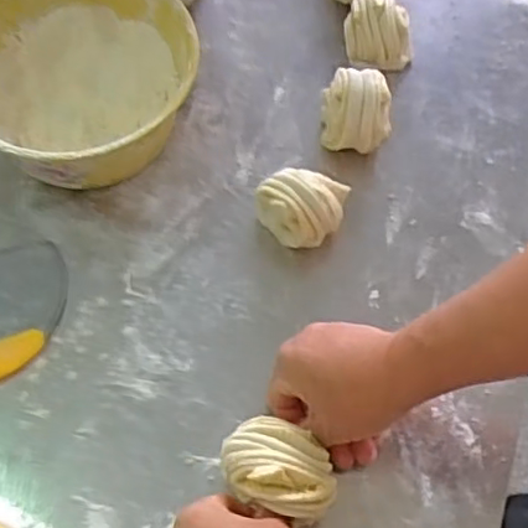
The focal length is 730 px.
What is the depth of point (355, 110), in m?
0.61
